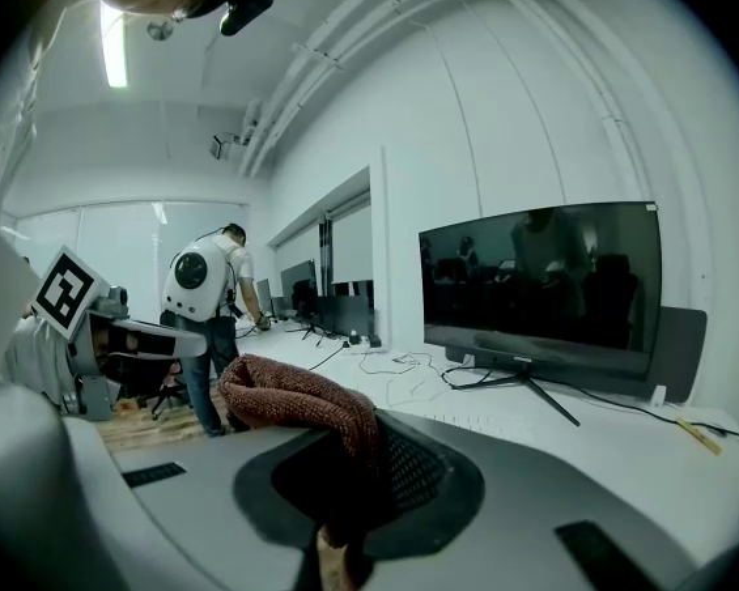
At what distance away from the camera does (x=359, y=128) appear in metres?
1.156

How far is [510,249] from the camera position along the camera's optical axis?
0.410 metres

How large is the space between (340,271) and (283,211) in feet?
3.964

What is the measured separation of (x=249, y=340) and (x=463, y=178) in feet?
4.807

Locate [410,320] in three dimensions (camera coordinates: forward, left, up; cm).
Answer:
(94.1, -19.7, -12.3)

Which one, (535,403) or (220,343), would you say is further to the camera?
(220,343)

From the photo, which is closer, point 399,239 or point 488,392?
point 488,392

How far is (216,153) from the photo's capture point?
6.700ft

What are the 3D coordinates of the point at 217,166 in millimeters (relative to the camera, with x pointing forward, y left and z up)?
(2153, 2138, 1885)

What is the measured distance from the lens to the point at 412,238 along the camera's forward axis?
3.000 ft

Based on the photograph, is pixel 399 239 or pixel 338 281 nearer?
pixel 399 239

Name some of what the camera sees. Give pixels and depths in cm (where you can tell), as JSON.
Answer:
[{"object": "person", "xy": [224, 343], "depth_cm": 108.5}, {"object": "monitor", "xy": [542, 290], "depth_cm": 36.4}, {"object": "cloth", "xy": [300, 400]}]

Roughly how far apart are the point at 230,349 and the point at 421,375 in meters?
1.203

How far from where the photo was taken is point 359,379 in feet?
1.979

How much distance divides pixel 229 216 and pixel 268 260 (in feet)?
2.808

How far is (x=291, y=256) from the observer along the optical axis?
2.337m

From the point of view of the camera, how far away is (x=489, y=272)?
457 millimetres

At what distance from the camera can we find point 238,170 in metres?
2.296
